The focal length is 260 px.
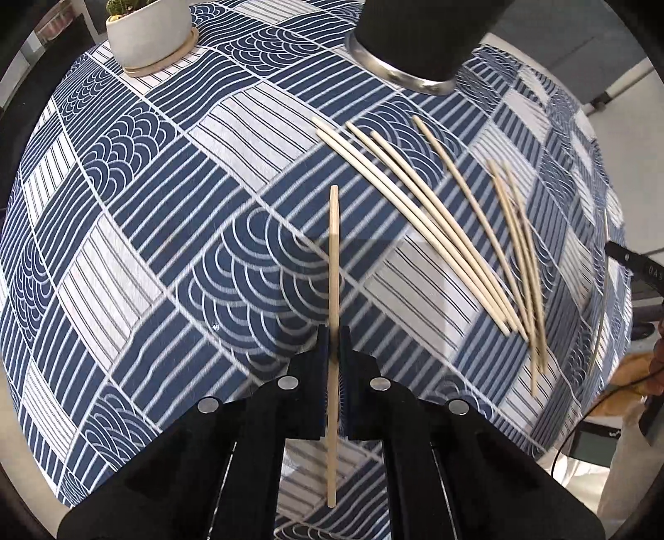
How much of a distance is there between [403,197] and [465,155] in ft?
0.26

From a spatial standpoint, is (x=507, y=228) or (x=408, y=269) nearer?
(x=408, y=269)

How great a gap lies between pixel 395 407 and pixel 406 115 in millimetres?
190

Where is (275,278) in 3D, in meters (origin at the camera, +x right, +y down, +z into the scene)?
(-0.029, 0.004, 0.130)

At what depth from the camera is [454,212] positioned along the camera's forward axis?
0.16 meters

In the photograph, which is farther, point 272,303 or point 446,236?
point 446,236

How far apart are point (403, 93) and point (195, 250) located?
7.65 inches

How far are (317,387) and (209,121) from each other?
0.17 m

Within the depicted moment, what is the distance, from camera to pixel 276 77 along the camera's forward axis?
14.9cm

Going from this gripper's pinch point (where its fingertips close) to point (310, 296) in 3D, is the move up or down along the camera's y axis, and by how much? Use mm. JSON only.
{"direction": "up", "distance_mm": 21}

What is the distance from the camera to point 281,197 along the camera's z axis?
0.14 m

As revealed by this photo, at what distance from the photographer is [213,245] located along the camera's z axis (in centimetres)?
12.5

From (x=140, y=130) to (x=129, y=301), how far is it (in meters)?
0.12

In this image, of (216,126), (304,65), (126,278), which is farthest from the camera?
(304,65)

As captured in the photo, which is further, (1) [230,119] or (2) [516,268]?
(2) [516,268]

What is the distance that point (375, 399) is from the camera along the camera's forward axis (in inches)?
2.81

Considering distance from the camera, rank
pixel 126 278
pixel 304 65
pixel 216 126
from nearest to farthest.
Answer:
pixel 126 278
pixel 216 126
pixel 304 65

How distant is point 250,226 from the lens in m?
0.13

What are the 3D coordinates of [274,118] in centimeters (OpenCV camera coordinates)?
(-3.7, -10.0, 14.3)

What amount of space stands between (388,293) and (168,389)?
0.14 metres

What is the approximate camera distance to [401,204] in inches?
5.78

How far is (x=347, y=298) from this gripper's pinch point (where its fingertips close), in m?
0.02

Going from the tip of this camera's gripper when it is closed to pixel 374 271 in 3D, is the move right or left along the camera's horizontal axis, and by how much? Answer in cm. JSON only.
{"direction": "right", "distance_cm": 2.4}

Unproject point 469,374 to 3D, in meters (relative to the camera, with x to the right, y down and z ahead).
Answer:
(0.092, 0.069, 0.142)

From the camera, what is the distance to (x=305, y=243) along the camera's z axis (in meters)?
0.14

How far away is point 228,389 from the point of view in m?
0.12

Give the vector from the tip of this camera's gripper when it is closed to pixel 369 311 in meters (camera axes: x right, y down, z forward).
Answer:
(0.021, -0.013, 0.006)
